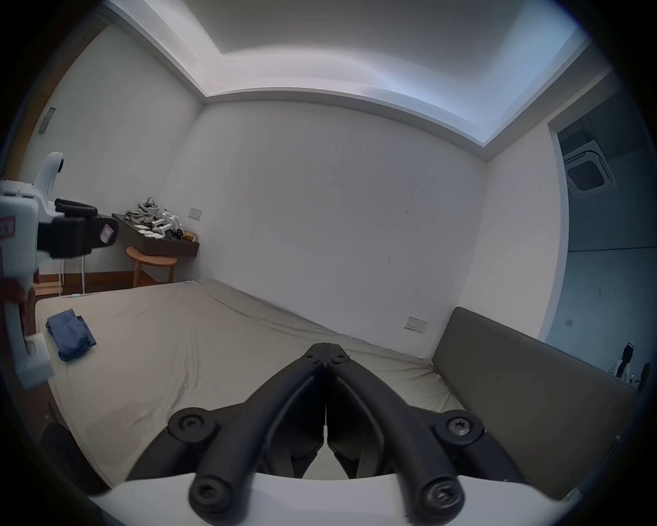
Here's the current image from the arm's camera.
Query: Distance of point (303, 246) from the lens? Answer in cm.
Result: 145 cm
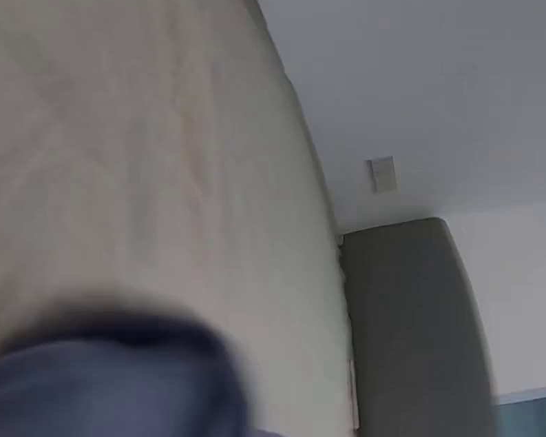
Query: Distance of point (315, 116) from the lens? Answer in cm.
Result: 146 cm
